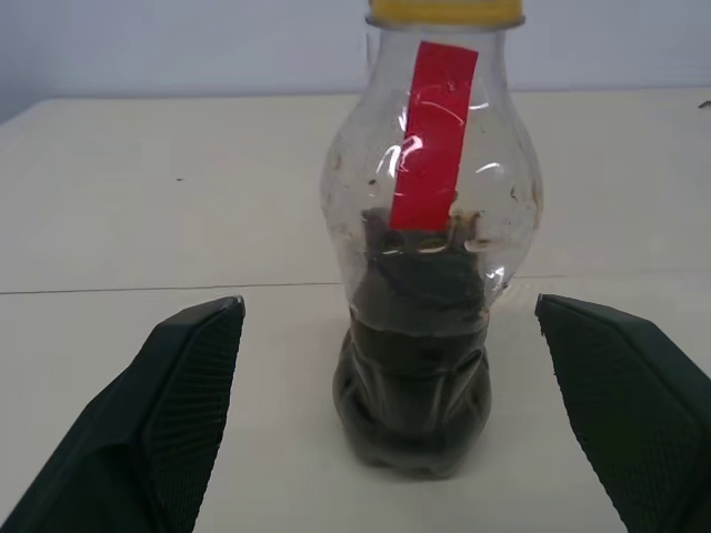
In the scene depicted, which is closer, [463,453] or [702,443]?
[702,443]

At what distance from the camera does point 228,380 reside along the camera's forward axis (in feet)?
0.295

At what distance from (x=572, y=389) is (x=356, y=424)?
95 mm

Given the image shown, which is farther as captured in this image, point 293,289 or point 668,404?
point 293,289

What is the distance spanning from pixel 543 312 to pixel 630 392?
0.110 ft

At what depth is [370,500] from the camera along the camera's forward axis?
16.5 centimetres

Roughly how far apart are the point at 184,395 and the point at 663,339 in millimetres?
79

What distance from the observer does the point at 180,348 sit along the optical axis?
0.231 feet

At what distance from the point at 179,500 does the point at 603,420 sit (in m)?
0.072

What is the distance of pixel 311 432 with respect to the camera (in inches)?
7.33

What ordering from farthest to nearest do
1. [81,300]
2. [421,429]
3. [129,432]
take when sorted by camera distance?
[81,300]
[421,429]
[129,432]

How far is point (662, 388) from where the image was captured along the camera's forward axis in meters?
0.063

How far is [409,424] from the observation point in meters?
0.154

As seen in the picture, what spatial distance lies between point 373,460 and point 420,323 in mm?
81

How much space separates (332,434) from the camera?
18.6cm

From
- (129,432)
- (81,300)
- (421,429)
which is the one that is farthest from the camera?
(81,300)

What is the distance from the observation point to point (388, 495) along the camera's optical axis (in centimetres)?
16.7

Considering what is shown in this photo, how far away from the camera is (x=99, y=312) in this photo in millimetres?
255

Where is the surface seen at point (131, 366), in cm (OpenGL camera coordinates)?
(-3.5, -1.5, -6.7)

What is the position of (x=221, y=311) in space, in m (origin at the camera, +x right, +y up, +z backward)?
(-0.027, -0.009, -0.088)

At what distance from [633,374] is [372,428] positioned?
0.108 m

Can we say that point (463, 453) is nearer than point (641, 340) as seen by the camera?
No

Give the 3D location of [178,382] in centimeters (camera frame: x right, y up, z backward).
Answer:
(-2.7, -1.7, -6.6)
